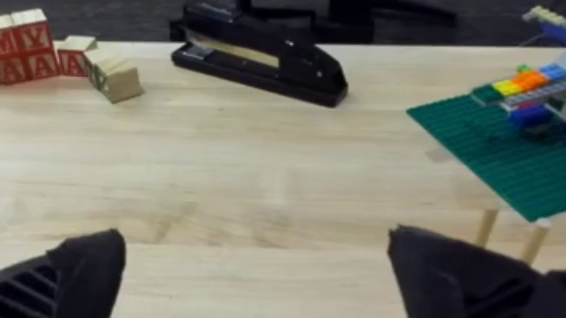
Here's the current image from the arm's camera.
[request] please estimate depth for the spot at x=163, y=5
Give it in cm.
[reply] around 292.3 cm
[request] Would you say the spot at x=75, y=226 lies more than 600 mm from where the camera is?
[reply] nope
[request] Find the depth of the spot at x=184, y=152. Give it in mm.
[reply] around 485 mm
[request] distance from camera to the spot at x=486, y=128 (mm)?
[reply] around 513 mm
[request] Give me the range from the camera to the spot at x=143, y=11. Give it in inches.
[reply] around 112.9 in
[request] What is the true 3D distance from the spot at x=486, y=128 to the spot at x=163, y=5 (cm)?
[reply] around 263.2 cm
